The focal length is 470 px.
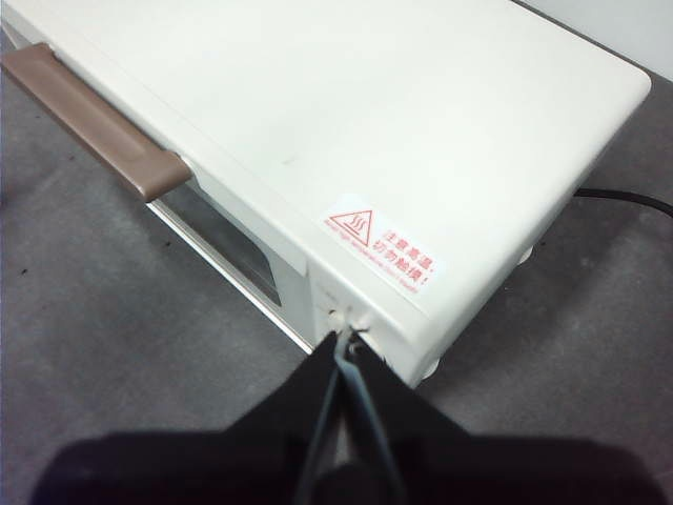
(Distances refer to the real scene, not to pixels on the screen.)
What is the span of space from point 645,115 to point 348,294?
0.48 meters

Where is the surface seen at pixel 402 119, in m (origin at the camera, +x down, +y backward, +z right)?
(-0.063, -0.226, 0.027)

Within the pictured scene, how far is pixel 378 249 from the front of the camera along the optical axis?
192 millimetres

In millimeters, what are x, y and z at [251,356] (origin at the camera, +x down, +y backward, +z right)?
(84, -378, -74)

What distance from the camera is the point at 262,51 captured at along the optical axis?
0.24 m

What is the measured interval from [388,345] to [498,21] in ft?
0.62

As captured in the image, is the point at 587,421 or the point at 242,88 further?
the point at 587,421

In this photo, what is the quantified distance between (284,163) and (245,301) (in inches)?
8.40

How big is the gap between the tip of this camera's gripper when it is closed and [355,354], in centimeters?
2.3

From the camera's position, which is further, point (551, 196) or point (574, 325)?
point (574, 325)

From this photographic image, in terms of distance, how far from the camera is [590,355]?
1.259 feet

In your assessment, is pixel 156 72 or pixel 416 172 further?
pixel 156 72

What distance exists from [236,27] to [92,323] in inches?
10.52

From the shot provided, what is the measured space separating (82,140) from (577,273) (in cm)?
38.8

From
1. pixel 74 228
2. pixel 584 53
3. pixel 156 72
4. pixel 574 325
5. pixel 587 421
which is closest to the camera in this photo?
pixel 156 72

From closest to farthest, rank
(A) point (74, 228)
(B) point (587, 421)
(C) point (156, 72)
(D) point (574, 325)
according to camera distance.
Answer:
(C) point (156, 72)
(B) point (587, 421)
(D) point (574, 325)
(A) point (74, 228)

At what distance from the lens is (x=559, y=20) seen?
581 mm

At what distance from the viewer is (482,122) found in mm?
227

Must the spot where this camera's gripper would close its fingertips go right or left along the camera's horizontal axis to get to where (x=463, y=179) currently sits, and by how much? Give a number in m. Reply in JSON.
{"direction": "right", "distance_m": 0.053}

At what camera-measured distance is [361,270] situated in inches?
7.41

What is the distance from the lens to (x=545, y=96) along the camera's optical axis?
0.24m

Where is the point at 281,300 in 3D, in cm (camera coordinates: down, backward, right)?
(3.2, -30.5, -4.1)

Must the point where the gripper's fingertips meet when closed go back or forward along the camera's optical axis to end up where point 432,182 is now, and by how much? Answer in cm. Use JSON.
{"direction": "forward", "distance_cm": 7.6}

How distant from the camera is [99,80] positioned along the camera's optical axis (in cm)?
23.2

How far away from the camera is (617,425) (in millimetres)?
359

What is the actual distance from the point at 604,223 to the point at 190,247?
37.9 cm

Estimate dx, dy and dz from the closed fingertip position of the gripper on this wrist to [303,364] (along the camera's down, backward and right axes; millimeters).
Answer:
(-1, 28, -9)
